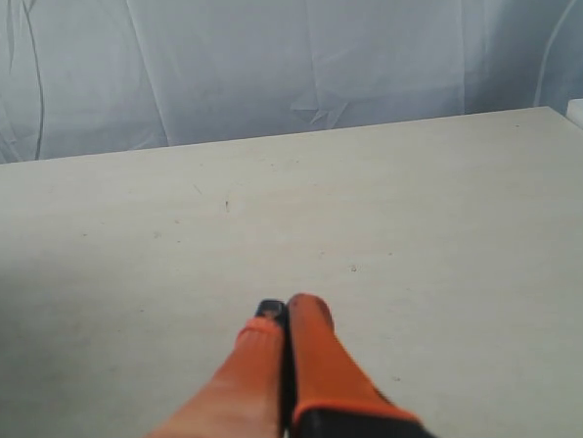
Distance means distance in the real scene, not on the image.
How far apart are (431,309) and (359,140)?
1.043 ft

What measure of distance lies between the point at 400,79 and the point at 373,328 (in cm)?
46.1

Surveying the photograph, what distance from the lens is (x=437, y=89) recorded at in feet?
2.36

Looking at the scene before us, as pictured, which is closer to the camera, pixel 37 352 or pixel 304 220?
pixel 37 352

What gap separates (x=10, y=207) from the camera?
587 mm

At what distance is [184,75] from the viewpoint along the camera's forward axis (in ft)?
2.33

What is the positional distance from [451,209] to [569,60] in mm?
402

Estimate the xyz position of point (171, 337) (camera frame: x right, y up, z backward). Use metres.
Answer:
(-0.093, -0.092, -0.380)

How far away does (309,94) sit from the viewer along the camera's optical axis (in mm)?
723

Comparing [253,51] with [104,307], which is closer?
[104,307]

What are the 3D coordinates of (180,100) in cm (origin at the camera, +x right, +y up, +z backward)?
(-16.8, 17.9, -72.7)

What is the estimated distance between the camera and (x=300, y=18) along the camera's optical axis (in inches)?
26.31

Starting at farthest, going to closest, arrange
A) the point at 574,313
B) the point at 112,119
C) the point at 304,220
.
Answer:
the point at 112,119 → the point at 304,220 → the point at 574,313

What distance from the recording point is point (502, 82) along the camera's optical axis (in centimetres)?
71.8

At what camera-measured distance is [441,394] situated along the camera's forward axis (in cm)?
31.3

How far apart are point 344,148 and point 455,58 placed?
230 millimetres

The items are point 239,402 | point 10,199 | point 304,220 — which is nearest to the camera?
point 239,402

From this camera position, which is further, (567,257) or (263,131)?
(263,131)

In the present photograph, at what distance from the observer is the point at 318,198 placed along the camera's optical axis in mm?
528

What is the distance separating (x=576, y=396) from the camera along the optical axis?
302mm

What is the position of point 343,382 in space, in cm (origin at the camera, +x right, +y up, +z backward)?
(0.9, -2.7, -8.0)

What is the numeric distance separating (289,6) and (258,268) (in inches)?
15.99

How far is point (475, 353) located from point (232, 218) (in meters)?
0.28
